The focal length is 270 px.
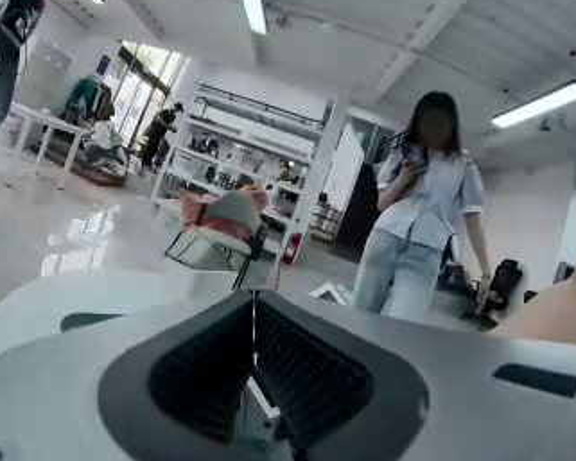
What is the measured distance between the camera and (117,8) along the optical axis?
113.36 inches

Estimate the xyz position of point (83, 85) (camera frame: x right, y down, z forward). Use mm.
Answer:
(-4153, -2764, 3998)

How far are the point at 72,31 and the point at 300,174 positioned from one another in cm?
510.1

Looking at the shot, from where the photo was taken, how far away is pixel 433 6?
1746mm

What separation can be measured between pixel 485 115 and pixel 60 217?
5.257m

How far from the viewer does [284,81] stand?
378.0cm

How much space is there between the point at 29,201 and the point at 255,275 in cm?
244.5

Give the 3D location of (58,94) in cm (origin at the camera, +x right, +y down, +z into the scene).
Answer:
(-427.3, -232.1, 351.5)

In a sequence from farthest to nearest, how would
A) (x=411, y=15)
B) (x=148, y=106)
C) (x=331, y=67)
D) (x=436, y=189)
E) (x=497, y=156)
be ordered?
(x=148, y=106)
(x=497, y=156)
(x=331, y=67)
(x=411, y=15)
(x=436, y=189)

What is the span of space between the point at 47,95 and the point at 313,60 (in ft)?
15.474

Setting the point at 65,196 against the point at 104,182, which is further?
the point at 104,182

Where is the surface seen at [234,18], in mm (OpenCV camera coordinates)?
(-652, -2735, 2772)

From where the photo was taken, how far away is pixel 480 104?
9.967 feet

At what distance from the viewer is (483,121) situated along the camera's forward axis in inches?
133.91

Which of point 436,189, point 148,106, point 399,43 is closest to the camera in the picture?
point 436,189

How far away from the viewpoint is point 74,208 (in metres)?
2.309

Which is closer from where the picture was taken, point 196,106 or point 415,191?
point 415,191

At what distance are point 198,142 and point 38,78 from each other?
317.1 centimetres

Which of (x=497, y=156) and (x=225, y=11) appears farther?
(x=497, y=156)

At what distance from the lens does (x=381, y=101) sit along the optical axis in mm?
3926

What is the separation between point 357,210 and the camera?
16.808 feet

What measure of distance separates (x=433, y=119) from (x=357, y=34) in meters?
1.985

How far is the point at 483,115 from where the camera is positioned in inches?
128.30
